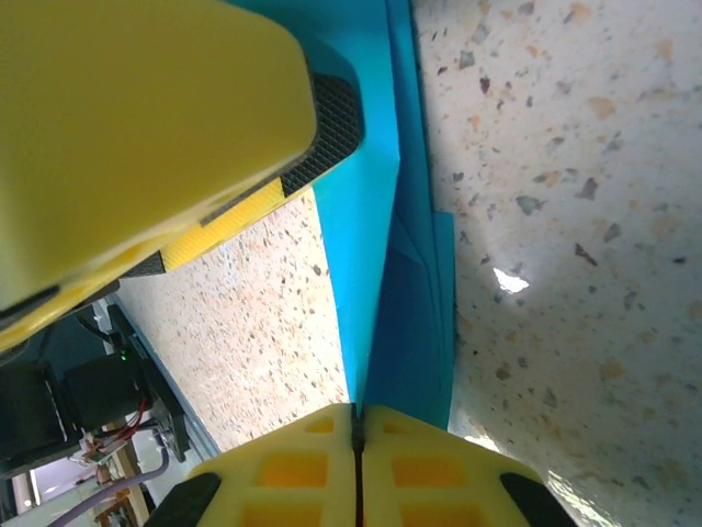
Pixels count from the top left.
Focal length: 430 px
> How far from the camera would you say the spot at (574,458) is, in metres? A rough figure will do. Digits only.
0.08
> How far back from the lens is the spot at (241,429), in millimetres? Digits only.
238
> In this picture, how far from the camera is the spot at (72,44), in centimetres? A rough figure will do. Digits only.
4
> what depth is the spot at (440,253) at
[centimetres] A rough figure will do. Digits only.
9
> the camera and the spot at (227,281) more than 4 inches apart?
Yes
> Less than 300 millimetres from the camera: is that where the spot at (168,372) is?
No
